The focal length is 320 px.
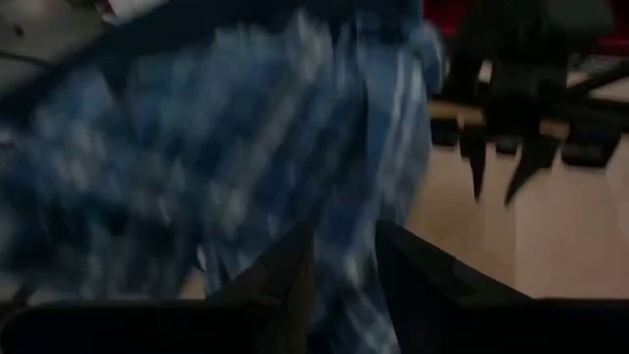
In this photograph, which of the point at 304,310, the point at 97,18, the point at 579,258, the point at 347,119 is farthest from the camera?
the point at 97,18

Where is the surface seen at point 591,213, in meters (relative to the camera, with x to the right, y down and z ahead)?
(0.391, 0.047, 0.448)

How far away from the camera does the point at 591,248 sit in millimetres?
414

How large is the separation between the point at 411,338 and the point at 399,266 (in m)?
0.017

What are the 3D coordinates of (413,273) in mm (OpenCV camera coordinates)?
(23, 22, 75)

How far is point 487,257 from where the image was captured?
16.36 inches

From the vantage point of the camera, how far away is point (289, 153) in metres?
0.143

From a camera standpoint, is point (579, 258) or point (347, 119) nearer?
point (347, 119)

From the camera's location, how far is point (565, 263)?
1.323 feet

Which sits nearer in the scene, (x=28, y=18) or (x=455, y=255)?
(x=455, y=255)

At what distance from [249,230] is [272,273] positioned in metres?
0.078

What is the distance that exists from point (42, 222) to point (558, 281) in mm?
501

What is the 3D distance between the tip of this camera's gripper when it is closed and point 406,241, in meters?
0.027

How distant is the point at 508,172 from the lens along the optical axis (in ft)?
1.661

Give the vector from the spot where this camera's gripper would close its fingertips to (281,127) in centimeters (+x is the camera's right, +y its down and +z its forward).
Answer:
(-2.6, -4.3, 3.4)

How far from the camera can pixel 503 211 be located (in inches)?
18.11

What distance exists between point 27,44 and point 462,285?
3.641m

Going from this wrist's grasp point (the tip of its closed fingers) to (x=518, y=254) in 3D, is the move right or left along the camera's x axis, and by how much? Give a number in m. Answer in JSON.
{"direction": "right", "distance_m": 0.256}

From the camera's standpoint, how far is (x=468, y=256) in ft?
1.374

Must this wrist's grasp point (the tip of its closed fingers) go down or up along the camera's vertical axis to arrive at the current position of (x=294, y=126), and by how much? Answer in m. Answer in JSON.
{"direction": "up", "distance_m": 0.043}

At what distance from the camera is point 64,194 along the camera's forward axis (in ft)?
0.491

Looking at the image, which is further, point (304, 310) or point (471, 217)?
point (471, 217)

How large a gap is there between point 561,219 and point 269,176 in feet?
1.570

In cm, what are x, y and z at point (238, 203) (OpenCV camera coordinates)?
(-3.5, 1.0, 14.4)

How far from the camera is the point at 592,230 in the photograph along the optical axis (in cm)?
43.2

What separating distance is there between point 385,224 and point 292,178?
0.182ft

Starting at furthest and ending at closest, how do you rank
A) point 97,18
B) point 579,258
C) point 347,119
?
point 97,18 → point 579,258 → point 347,119
